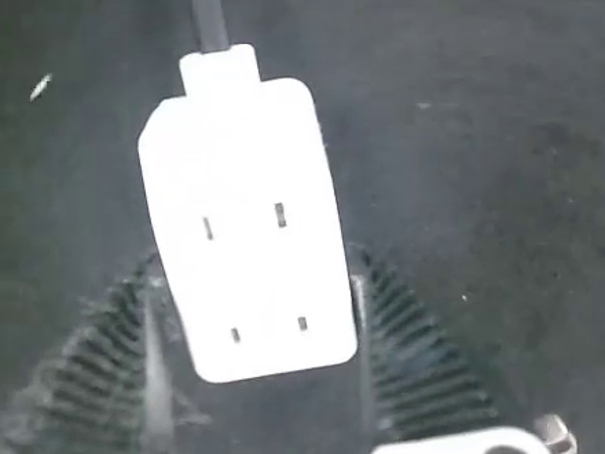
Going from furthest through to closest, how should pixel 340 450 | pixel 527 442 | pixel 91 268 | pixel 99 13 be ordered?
1. pixel 340 450
2. pixel 91 268
3. pixel 99 13
4. pixel 527 442

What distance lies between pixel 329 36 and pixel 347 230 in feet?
0.142

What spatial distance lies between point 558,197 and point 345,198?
0.163 ft

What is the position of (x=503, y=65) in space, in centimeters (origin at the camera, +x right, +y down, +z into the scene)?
(4.3, -3.4, 13.1)

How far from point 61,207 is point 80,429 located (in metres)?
0.059

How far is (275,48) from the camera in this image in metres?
0.124

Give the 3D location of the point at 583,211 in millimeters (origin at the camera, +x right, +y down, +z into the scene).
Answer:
(65, -4, 147)

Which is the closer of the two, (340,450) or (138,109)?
(138,109)

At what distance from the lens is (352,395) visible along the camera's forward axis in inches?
6.25

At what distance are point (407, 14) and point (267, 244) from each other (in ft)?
0.183

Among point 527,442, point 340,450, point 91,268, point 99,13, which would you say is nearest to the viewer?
point 527,442

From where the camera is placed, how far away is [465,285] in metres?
0.151

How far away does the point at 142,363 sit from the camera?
0.095m

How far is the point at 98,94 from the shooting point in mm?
123

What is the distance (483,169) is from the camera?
0.458ft

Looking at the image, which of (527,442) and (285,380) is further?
(285,380)

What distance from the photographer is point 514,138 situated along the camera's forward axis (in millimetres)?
137

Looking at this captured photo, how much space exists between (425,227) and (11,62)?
93 mm

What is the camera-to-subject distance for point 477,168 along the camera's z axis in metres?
0.139

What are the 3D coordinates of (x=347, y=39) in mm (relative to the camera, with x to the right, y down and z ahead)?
(9, -38, 125)

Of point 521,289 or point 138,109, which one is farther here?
point 521,289

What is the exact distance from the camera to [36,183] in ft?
0.423
